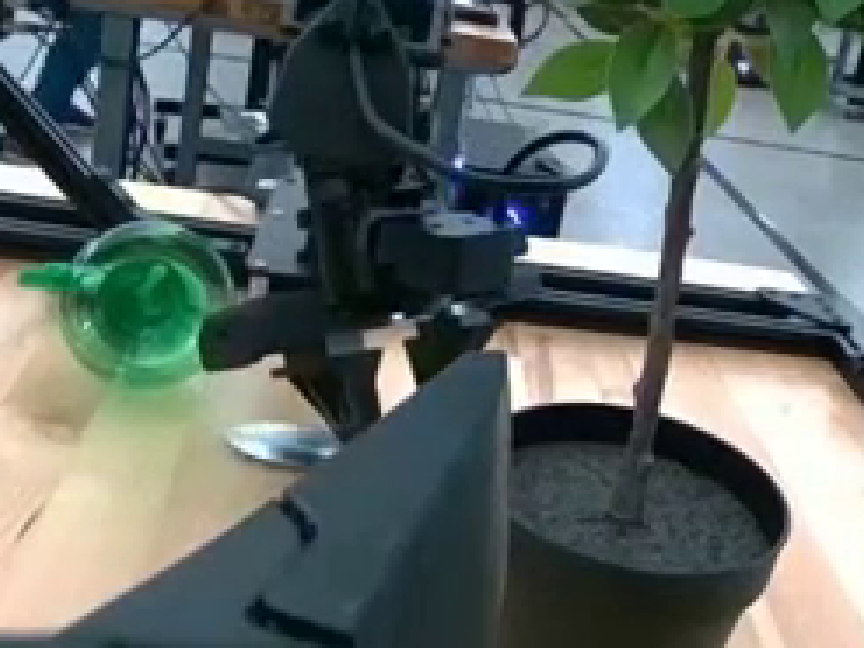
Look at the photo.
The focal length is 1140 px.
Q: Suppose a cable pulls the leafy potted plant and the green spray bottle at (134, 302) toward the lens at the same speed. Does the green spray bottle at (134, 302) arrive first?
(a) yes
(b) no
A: (b)
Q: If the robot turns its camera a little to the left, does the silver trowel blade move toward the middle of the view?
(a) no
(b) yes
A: (b)
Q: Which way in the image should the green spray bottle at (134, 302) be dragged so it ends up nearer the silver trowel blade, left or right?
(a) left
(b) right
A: (b)
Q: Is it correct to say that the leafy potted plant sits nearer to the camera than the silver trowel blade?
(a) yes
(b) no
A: (a)
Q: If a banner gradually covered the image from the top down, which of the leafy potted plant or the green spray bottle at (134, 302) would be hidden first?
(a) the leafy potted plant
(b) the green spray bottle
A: (a)
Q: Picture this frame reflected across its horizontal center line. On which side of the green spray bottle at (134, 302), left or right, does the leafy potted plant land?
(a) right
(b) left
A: (a)
